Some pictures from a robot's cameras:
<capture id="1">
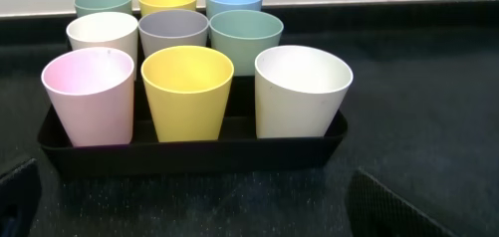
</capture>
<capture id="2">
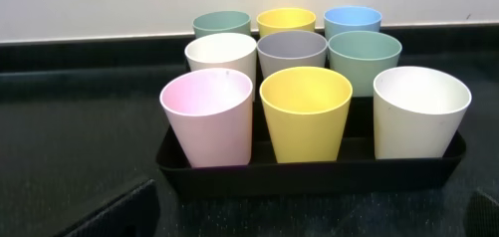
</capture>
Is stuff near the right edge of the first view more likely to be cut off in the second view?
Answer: yes
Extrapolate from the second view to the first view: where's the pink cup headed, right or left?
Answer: left
